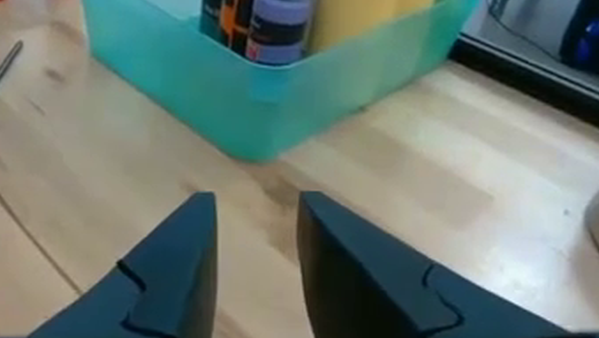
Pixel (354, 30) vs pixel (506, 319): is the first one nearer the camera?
no
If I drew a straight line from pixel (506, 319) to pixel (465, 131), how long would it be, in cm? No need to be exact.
35 centimeters
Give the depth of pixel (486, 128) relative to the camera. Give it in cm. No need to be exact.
41 centimeters
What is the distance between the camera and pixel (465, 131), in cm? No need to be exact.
40 centimeters
